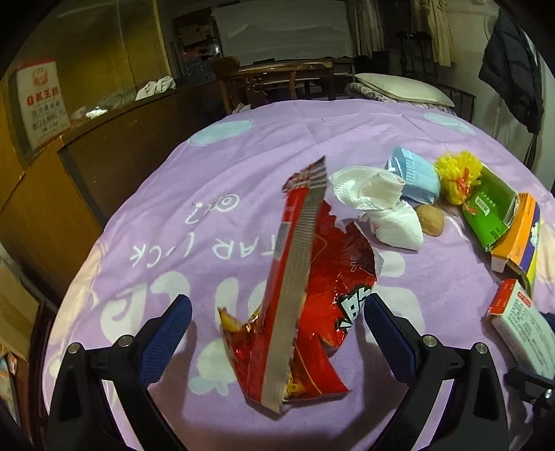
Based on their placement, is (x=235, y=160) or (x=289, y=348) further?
(x=235, y=160)

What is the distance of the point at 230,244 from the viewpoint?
0.174 metres

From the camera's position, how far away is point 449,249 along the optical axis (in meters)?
0.134

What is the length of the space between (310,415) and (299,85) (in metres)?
2.929

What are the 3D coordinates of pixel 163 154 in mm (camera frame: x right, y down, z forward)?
(-331, -233, 518)

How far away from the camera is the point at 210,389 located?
0.312 ft

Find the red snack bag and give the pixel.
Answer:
[312, 301]

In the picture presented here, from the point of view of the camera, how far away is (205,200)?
0.219 m

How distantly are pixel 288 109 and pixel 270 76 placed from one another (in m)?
0.569

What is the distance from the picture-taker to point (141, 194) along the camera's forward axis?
27.8 centimetres

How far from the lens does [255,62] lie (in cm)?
211.1

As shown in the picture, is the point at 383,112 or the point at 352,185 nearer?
the point at 352,185

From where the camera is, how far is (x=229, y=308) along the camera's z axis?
13.2 cm

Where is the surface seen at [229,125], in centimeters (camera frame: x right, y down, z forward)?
(-12.0, -26.9, 45.9)

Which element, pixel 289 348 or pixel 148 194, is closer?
pixel 289 348

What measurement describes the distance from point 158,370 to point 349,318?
3.70 inches

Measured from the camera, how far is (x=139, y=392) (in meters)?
0.042

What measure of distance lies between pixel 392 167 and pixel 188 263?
0.600 ft
